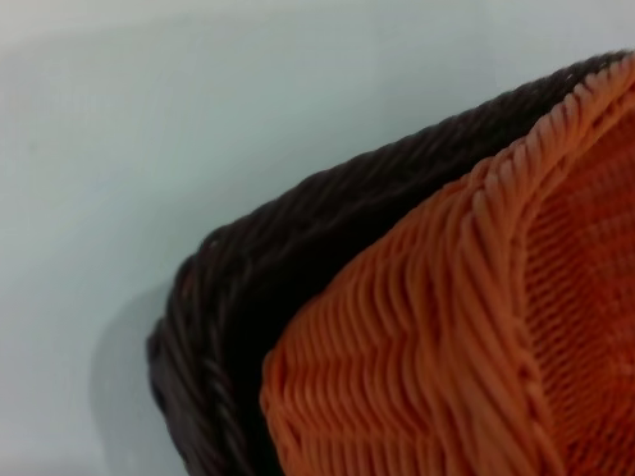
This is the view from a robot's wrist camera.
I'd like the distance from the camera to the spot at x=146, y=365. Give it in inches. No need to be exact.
12 in.
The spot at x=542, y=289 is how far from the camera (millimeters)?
That's 377 mm.
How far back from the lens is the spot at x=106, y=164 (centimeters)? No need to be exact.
30 cm from the camera.
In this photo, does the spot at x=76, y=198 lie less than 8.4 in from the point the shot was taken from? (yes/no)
No
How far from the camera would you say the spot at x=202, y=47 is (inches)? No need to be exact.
I'd estimate 13 in.
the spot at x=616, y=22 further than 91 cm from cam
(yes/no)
No
